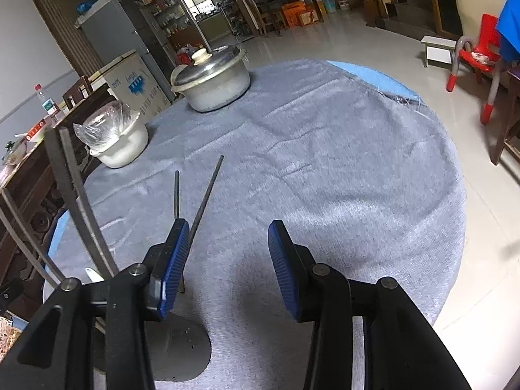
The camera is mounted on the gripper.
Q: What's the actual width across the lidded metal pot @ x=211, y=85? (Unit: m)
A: 0.196
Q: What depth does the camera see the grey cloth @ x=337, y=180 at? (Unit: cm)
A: 25.9
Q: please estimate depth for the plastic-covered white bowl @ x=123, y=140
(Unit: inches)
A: 21.2
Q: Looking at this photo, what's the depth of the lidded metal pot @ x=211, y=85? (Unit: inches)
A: 20.4
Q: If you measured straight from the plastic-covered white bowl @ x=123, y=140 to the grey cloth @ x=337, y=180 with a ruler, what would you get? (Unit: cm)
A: 48.2
